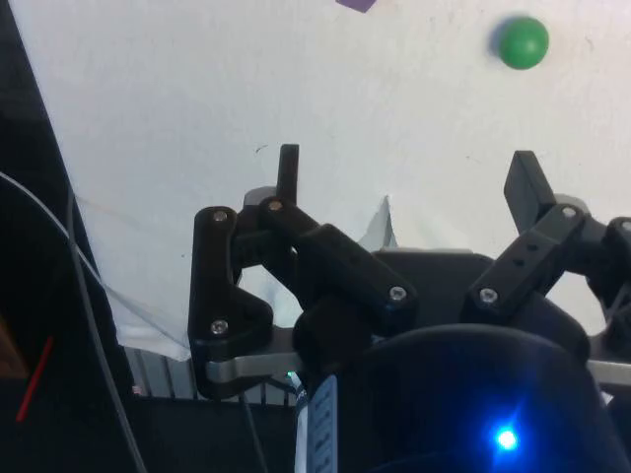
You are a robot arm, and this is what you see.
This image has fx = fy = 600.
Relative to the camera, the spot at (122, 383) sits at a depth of 1070 millimeters.
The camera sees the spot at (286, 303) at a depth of 845 millimeters.
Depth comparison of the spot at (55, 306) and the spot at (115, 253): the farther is the spot at (55, 306).
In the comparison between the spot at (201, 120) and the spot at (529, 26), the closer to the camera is the spot at (529, 26).
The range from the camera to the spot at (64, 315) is 1236 millimeters.
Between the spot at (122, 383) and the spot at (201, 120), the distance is 617 millimeters.
